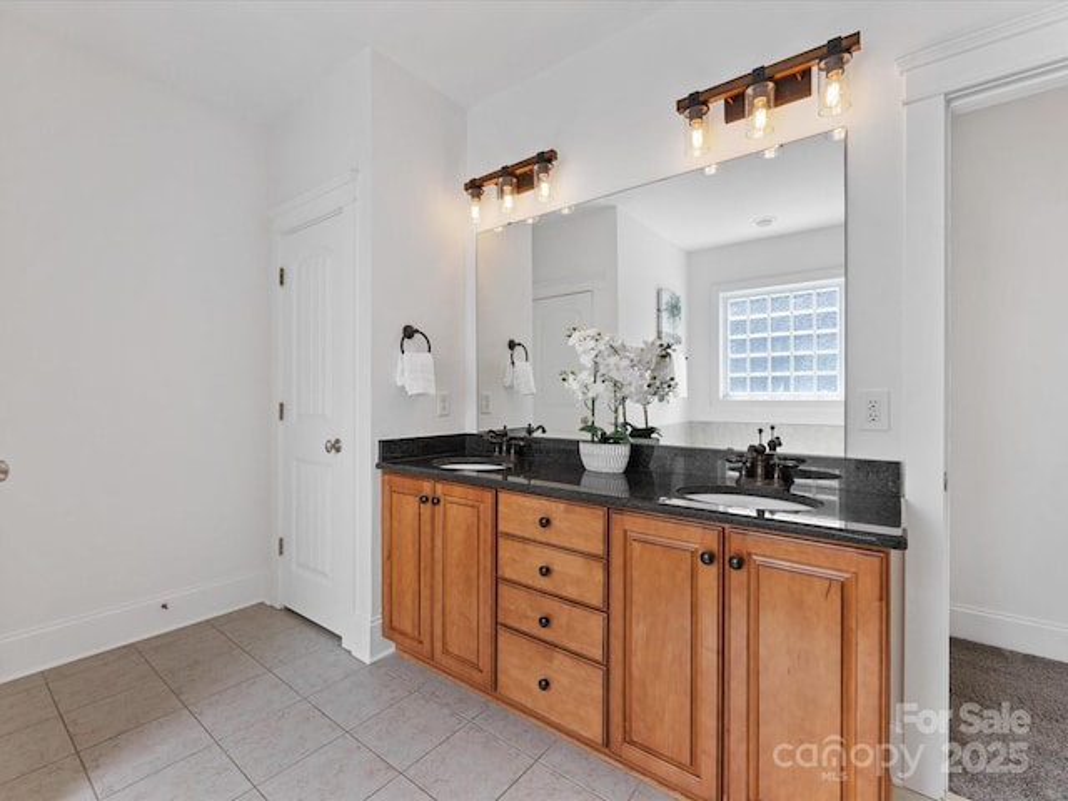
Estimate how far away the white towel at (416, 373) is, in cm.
235.4
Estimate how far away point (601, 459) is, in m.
1.986
